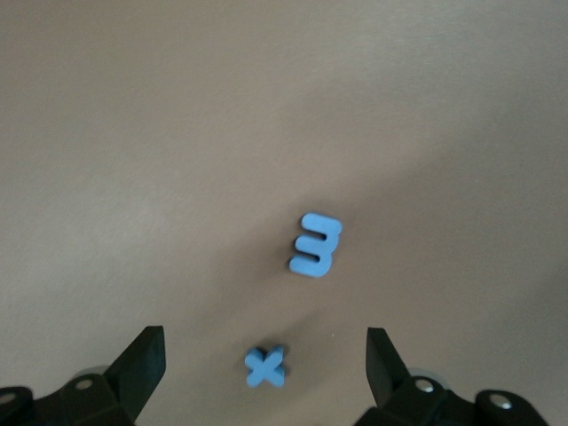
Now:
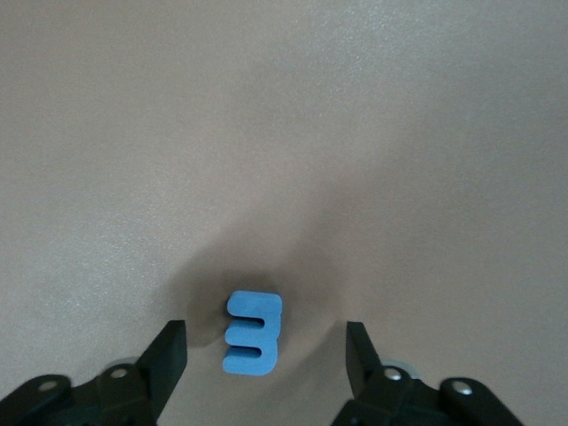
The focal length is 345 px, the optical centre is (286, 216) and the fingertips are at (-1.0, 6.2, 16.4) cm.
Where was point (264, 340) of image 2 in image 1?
[324, 251]
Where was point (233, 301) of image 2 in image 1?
[306, 218]
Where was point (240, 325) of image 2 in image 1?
[308, 236]
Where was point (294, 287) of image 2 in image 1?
[351, 217]
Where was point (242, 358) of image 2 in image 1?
[305, 262]
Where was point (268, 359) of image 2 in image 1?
[324, 265]
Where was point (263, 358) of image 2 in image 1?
[320, 263]
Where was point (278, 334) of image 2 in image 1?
[334, 248]
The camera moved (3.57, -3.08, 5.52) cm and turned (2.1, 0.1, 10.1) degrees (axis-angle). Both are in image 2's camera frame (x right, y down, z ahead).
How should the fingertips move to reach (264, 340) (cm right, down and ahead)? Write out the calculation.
Match in image 1: (324, 251)
Lens distortion: small
Without the rotation = (324, 251) rotated by (-2.1, -0.1, -10.1) degrees = (330, 257)
Shift in y = 257 - 340 = -83 px
Pixels from centre = 257 - 216 = 41 px
Depth = (focal length × move down - pixels from centre × move ahead) / shift = (345 × (-3.08) - 41 × 5.52) / (-83) = (-1062.6 - 226.32) / (-83) = -1288.92 / (-83) = 15.5 cm
Right of the camera = (x - centre x) × depth / focal length = (264 - 286) × 15.5 / 345 = -1.0 cm
Down from the camera = (y - centre y) × depth / focal length = (340 - 216) × 15.5 / 345 = 5.6 cm
From the fingertips = (right, down, depth) - fingertips = (-1.0, 5.6, 15.5) - (-1.0, 6.2, 16.4) = (0.0, -0.6, -0.9) cm
If I closed now, would that point be between the fingertips? yes
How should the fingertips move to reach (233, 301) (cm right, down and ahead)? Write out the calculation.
Match in image 1: (306, 218)
Lens distortion: small
Without the rotation = (306, 218) rotated by (-2.1, -0.1, -10.1) degrees = (307, 227)
Shift in x = 307 - 233 = 74 px
Pixels from centre = 307 - 286 = 21 px
Depth = (focal length × move right - pixels from centre × move ahead) / shift = (345 × 3.57 - 21 × 5.52) / 74 = (1231.65 - 115.92) / 74 = 1115.73 / 74 = 15.1 cm
Right of the camera = (x - centre x) × depth / focal length = (233 - 286) × 15.1 / 345 = -2.3 cm
Down from the camera = (y - centre y) × depth / focal length = (301 - 216) × 15.1 / 345 = 3.7 cm
From the fingertips = (right, down, depth) - fingertips = (-2.3, 3.7, 15.1) - (-1.0, 6.2, 16.4) = (-1.3, -2.5, -1.3) cm
If I closed now, would that point be between the fingertips? no
